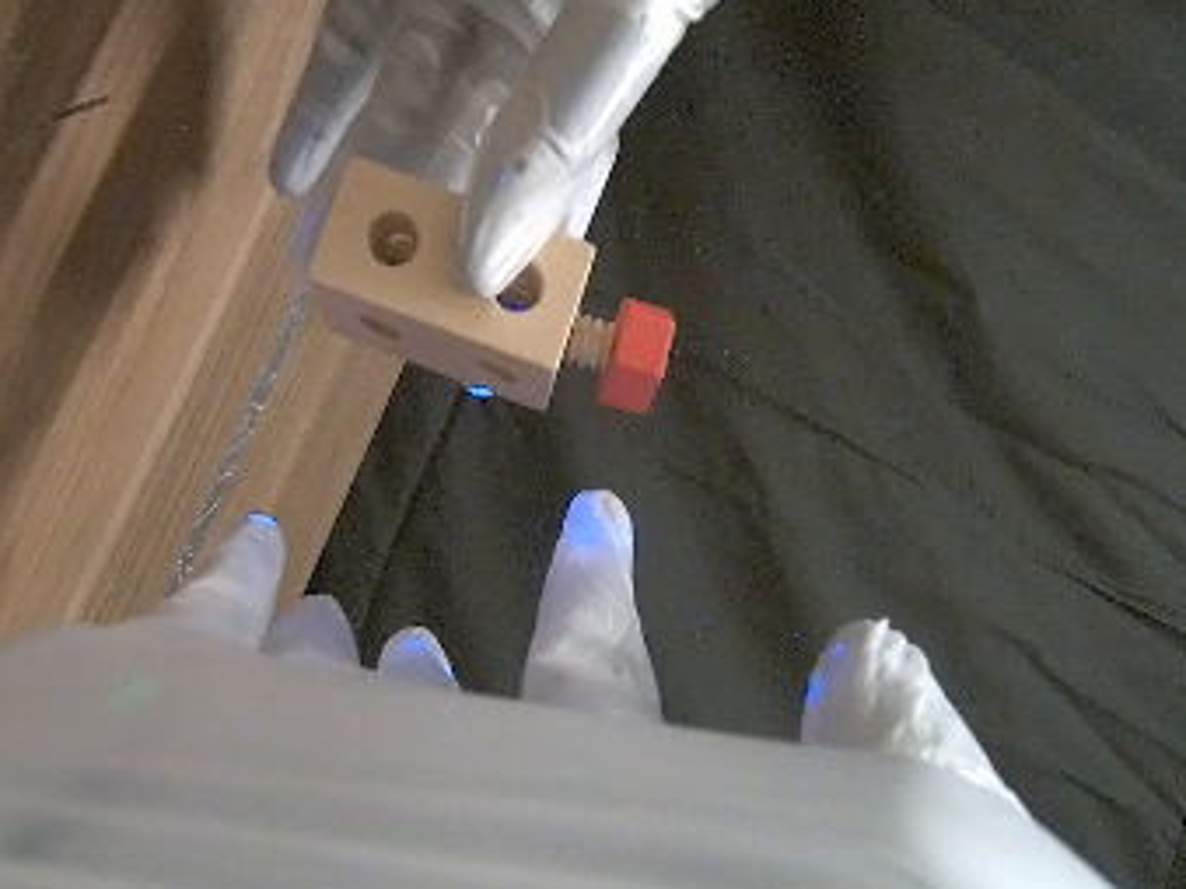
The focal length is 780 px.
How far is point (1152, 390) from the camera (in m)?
0.728
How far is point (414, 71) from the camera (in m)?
0.210
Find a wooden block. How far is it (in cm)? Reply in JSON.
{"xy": [397, 302], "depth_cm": 17.8}
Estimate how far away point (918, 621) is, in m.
0.694
